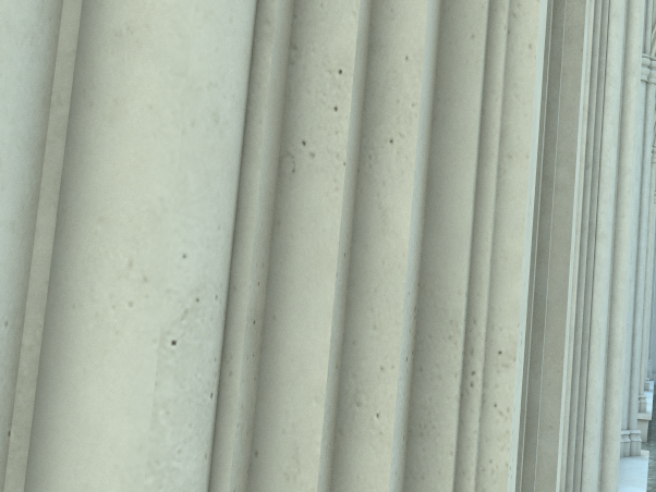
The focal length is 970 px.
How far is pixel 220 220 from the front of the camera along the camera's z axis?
678mm

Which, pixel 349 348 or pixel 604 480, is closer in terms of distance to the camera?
pixel 349 348

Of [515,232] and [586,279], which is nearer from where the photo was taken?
[515,232]

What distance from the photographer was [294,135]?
0.72 metres

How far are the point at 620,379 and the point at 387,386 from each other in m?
3.92

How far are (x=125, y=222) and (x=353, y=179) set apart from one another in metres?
0.17

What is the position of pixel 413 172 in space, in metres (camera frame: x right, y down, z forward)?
(0.06, -0.06, 0.72)

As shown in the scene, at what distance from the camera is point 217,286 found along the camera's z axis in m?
0.68

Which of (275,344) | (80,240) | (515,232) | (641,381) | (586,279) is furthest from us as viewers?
(641,381)

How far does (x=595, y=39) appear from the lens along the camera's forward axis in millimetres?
4346

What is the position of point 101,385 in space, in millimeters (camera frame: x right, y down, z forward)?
(-145, 90, 643)

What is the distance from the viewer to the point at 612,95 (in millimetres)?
4380

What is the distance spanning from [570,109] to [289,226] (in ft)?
1.88

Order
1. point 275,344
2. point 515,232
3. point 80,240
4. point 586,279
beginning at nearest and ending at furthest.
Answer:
point 80,240
point 275,344
point 515,232
point 586,279

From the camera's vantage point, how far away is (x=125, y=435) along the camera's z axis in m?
0.64

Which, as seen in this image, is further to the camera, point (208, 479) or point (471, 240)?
point (471, 240)

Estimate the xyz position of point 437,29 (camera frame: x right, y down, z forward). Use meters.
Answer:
(0.09, -0.17, 0.76)

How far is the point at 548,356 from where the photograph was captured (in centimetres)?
115

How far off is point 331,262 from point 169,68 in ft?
0.58

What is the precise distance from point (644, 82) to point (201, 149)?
8.81 meters

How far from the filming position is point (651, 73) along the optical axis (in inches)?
348

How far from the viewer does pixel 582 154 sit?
4.28 metres

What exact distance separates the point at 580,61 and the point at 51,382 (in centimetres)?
78
